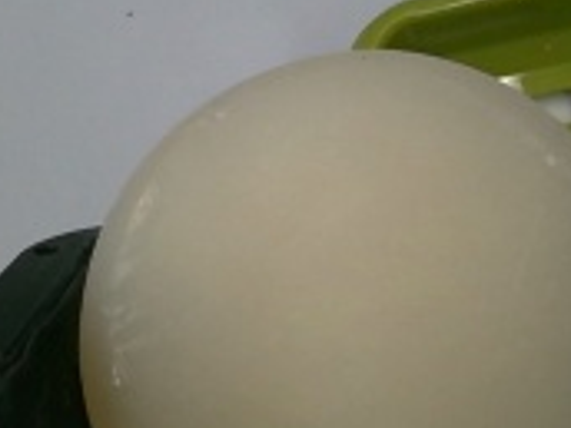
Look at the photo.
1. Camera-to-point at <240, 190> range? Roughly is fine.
Roughly 0.07 m
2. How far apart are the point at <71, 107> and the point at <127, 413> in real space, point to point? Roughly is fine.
Roughly 0.16 m
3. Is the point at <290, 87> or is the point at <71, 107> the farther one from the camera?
The point at <71, 107>
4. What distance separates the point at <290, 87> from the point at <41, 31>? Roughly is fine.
Roughly 0.17 m
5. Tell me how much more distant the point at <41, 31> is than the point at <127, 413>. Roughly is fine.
Roughly 0.15 m
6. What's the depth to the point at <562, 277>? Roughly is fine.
Roughly 0.07 m
